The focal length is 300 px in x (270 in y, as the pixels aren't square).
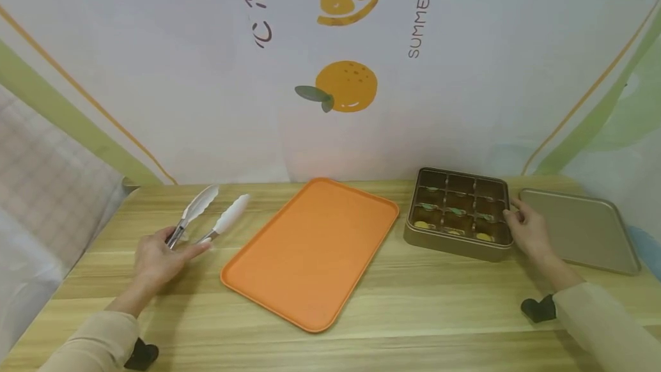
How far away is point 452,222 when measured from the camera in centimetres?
56.5

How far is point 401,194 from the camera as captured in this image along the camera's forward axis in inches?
25.67

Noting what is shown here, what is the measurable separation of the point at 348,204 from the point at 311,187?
0.099 m

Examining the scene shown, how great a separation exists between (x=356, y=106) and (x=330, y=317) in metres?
0.370

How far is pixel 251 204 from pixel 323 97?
29.9 cm

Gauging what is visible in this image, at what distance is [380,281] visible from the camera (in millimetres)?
507

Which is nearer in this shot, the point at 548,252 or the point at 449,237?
the point at 548,252

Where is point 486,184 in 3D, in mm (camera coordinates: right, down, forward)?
(333, -3, 612)

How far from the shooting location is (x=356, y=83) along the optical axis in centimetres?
45.1

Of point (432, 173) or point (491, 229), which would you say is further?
point (432, 173)

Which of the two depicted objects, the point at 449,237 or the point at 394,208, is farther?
the point at 394,208

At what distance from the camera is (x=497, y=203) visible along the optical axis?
0.576m

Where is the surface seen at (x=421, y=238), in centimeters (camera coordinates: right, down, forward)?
(16.9, 10.8, 54.8)

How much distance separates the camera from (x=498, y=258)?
0.517 m

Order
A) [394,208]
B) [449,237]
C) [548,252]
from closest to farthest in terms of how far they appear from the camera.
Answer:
[548,252], [449,237], [394,208]

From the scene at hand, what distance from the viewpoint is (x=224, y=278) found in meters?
0.528

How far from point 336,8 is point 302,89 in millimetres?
138

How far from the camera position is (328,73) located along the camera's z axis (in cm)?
43.7

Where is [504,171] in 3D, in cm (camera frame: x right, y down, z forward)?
(39.6, -3.7, 64.7)

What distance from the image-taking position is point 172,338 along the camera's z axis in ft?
1.553

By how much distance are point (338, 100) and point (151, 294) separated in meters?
0.399

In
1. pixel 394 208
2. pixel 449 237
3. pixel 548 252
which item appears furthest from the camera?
pixel 394 208

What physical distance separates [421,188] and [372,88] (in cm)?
24.8
